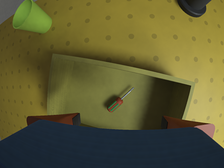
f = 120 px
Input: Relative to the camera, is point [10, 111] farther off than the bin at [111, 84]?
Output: yep
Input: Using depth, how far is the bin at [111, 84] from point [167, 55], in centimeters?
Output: about 15.2 cm
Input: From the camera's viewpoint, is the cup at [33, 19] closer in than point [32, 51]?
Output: yep
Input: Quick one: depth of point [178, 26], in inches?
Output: about 9.2 in
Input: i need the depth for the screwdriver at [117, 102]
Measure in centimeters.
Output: about 25.3 cm
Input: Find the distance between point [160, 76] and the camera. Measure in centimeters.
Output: about 17.2 cm
